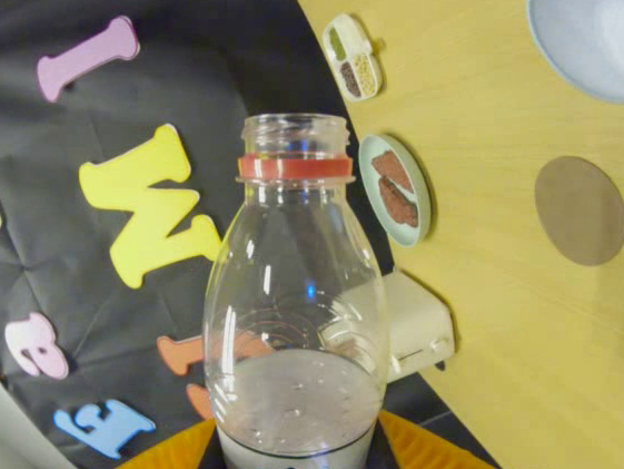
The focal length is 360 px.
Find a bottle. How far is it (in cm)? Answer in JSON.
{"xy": [293, 322], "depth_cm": 9.1}
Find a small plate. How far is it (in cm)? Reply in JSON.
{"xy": [406, 233], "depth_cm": 59.7}
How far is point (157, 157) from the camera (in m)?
0.721
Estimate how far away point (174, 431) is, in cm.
93.5
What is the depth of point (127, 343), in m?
0.853
